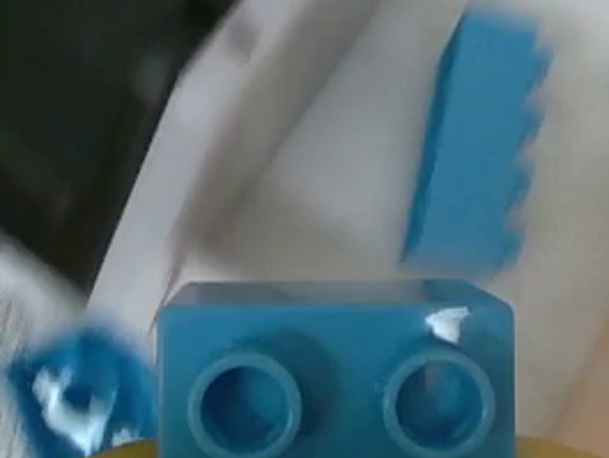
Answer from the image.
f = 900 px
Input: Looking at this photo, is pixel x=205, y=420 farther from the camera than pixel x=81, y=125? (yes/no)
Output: no
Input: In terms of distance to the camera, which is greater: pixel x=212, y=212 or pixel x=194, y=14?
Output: pixel x=212, y=212
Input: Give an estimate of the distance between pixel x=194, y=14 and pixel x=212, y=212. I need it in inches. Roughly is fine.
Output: 2 inches
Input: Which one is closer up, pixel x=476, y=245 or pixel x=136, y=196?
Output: pixel x=136, y=196
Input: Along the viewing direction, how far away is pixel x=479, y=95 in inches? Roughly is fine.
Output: 9 inches
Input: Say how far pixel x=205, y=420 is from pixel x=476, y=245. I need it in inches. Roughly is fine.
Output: 6 inches
